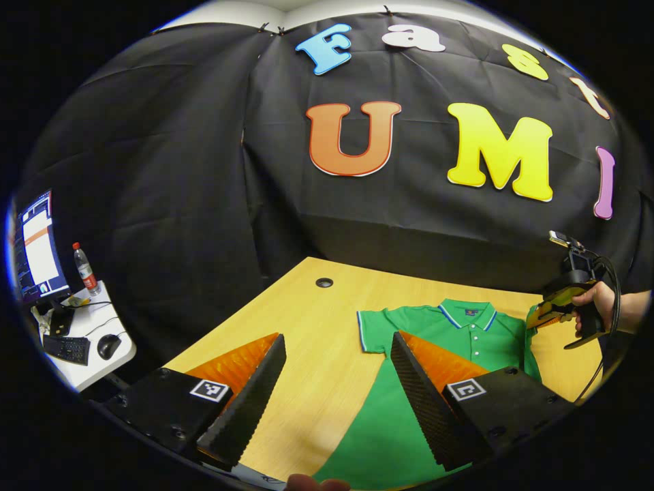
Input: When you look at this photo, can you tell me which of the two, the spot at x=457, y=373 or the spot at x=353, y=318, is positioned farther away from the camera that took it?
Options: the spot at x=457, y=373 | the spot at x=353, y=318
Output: the spot at x=353, y=318
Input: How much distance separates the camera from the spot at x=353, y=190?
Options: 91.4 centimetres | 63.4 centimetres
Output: 63.4 centimetres
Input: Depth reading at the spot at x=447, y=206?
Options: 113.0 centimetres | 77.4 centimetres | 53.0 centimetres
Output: 53.0 centimetres
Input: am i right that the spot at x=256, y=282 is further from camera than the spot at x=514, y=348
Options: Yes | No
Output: Yes
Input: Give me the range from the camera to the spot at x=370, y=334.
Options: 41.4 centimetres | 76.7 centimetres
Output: 41.4 centimetres
